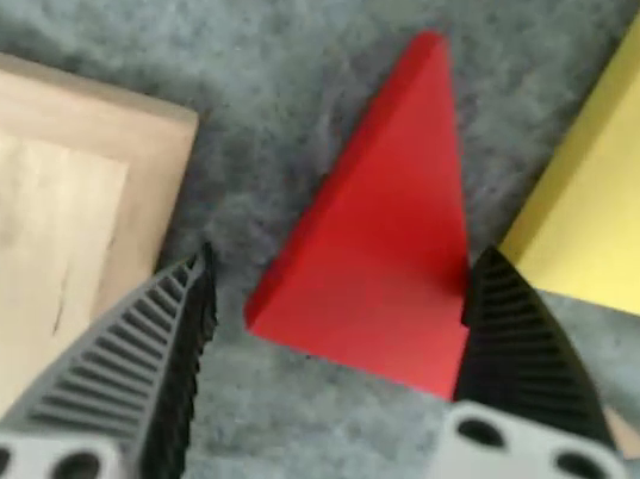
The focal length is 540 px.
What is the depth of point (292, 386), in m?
0.13
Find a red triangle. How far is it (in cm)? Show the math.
Pixel: (364, 287)
Endpoints: (344, 363), (446, 48)
Span in pixels = √((446 - 344)² + (363 - 48)²) = 331 px
True span ≈ 6.8 cm
Distance from the camera = focal length · true span / span in pixels = 540 · 6.8 / 331 = 11.1 cm
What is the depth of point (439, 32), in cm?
10.2
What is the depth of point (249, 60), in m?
0.10
